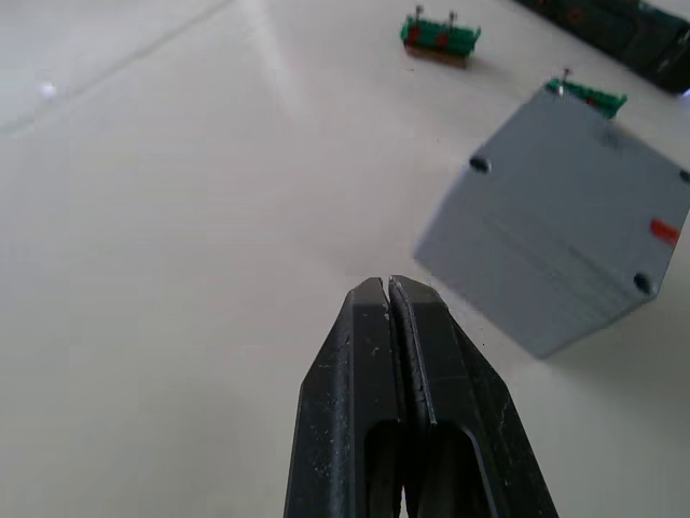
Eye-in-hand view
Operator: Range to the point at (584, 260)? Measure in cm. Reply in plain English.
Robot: The point at (584, 260) lies at roughly 13.9 cm from the camera.
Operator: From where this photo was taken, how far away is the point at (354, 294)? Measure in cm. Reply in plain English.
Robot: Along the camera's viewing axis, the point at (354, 294) is 8.2 cm out.
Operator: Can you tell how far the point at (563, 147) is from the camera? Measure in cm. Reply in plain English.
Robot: In this image, the depth of the point at (563, 147) is roughly 16.9 cm.
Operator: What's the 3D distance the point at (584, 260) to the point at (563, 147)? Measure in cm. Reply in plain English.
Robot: The Euclidean distance from the point at (584, 260) to the point at (563, 147) measures 5.5 cm.
